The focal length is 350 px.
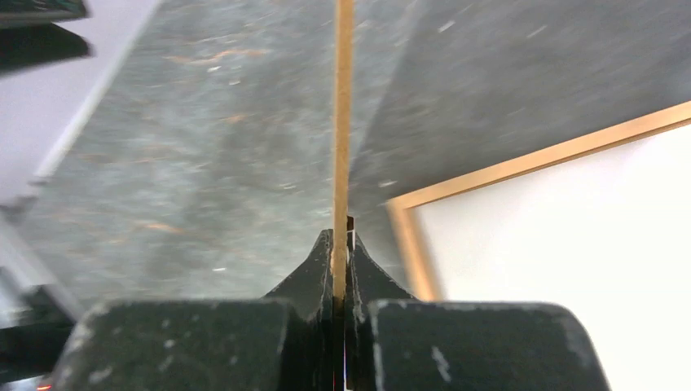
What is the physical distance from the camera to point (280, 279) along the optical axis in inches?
15.64

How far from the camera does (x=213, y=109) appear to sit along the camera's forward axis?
1.576 feet

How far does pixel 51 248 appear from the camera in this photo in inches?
19.79

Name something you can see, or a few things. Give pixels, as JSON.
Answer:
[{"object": "plain brown backing board", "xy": [344, 122]}]

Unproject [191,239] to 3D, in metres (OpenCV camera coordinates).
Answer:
(-0.192, 0.053, 0.442)

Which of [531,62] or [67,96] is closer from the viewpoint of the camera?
[531,62]

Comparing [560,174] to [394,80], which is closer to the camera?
[560,174]

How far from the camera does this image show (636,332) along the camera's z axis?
300 millimetres

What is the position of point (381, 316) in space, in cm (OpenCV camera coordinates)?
(0.4, 1.2, 3.4)

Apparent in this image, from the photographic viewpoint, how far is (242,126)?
1.510ft

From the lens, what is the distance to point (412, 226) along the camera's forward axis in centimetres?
36.9

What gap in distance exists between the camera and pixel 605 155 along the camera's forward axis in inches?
13.29

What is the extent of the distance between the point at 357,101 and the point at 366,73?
0.037 meters

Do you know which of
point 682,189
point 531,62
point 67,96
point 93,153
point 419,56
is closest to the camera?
point 682,189

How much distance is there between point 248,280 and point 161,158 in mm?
220

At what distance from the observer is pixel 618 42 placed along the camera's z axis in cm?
35.8

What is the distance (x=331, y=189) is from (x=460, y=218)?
0.475ft

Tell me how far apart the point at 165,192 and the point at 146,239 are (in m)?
0.066
